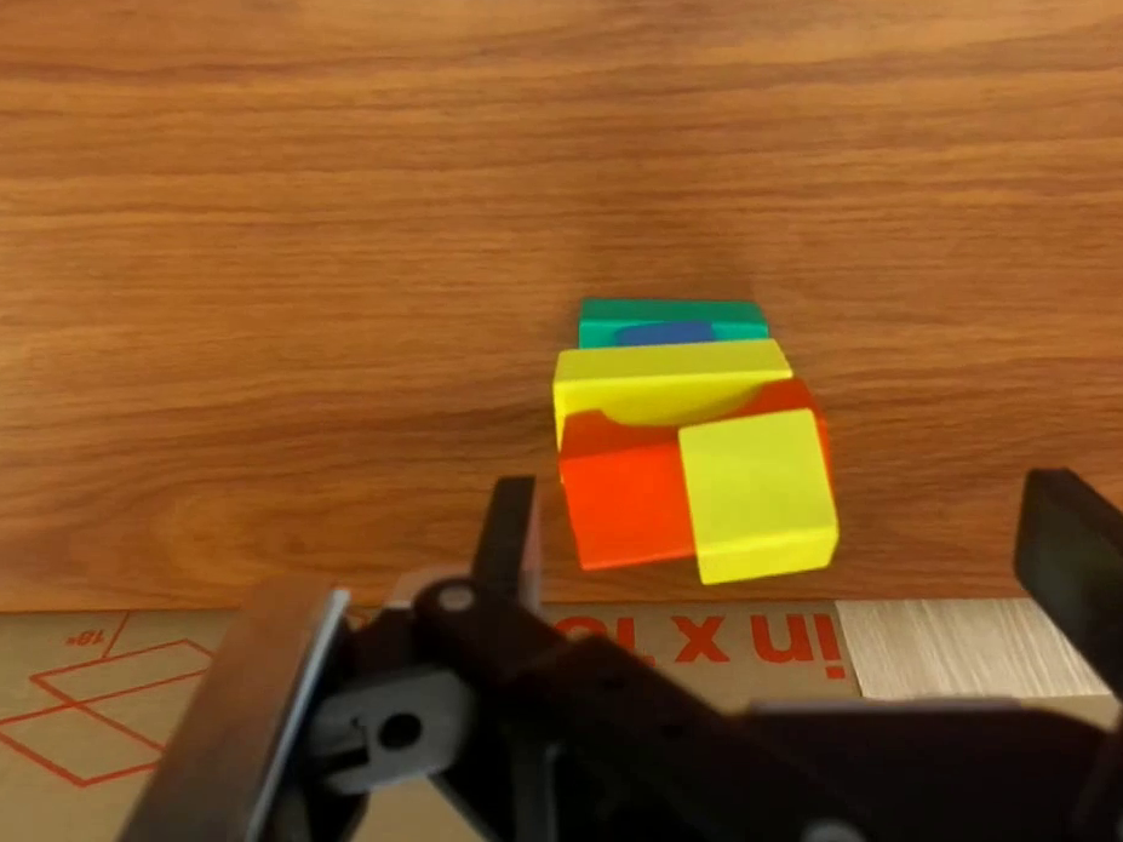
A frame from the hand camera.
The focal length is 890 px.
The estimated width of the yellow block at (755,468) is 3.4 centimetres.
